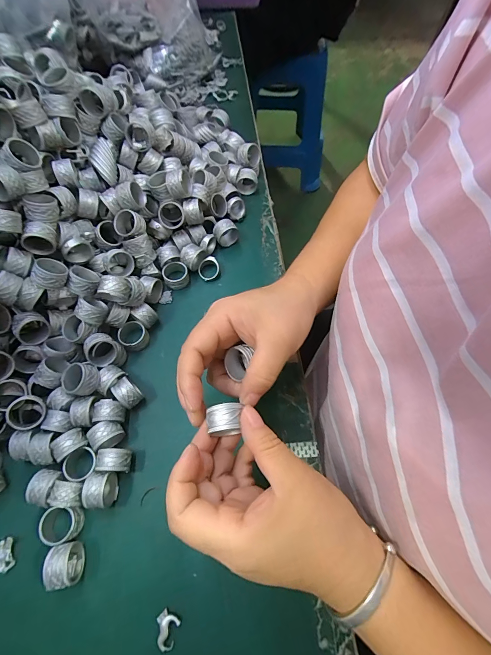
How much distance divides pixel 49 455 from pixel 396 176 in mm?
339

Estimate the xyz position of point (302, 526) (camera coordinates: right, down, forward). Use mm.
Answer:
(30, 103, 164)

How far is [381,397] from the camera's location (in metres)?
0.204

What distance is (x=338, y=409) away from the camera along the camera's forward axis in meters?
0.239

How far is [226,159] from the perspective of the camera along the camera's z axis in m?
0.400

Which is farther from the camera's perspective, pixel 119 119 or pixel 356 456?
pixel 119 119

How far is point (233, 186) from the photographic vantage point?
0.389 metres

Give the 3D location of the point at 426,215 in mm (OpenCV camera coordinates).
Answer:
(98, -61, 171)

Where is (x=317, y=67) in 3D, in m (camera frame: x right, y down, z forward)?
(0.218, -0.787, 0.956)

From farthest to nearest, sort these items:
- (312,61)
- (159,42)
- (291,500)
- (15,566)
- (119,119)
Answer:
1. (312,61)
2. (159,42)
3. (119,119)
4. (15,566)
5. (291,500)

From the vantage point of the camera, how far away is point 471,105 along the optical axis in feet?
0.513

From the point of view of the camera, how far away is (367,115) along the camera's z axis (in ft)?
4.561

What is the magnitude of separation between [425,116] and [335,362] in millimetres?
167

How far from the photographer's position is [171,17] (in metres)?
0.418

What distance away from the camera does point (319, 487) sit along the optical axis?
6.97 inches

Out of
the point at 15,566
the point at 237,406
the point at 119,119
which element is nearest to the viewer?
the point at 237,406

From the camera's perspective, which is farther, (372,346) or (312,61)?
(312,61)

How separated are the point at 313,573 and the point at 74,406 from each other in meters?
0.227

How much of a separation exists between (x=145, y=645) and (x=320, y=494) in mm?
182

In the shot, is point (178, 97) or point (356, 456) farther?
point (178, 97)

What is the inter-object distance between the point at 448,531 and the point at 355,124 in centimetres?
162.9

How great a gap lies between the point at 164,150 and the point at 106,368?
24.8cm

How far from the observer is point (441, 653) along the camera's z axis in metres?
0.150
